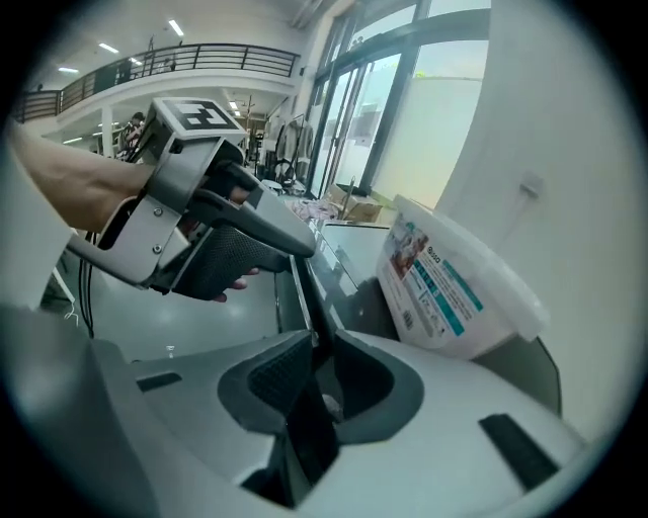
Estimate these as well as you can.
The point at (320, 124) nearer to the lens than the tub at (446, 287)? no
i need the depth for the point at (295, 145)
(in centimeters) Depth: 239.7 centimeters.
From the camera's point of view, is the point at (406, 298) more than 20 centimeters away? no
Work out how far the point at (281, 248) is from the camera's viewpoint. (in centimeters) Around 11.9 centimeters.
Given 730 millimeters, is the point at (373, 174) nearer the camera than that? no
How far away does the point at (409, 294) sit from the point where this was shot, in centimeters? I'd estimate 11.1 centimeters.
